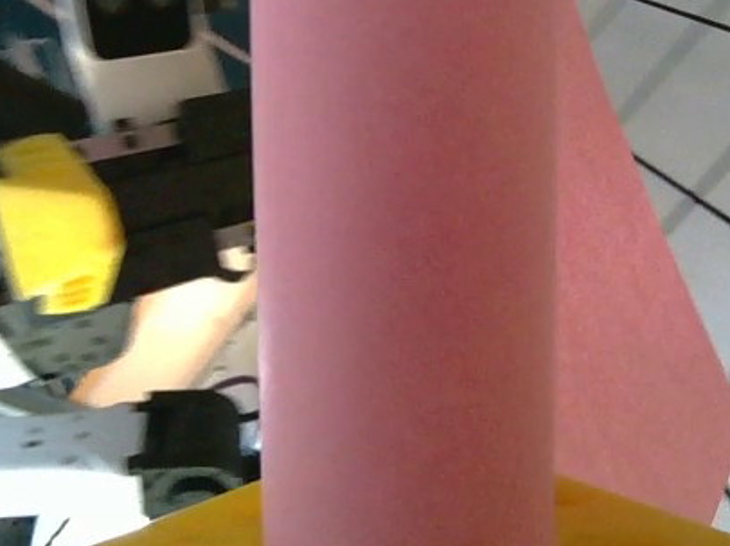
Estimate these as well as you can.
Tell me how far into the scene the point at (205, 0) sits, measured from the camera. Approx. 0.268 meters
Report the depth value at the point at (80, 133). Approx. 0.319 meters
Guess how far the point at (725, 132) is from the lens. Approx. 0.410 meters
Camera-to-point at (633, 67) range? Approx. 0.499 meters
Quick one: depth of the point at (195, 250)? Approx. 0.278 meters
How far does the point at (202, 69) sit from the point at (195, 250)? Approx. 0.072 meters
is the point at (202, 69) closer than 0.58 meters to the camera
(Y/N) Y
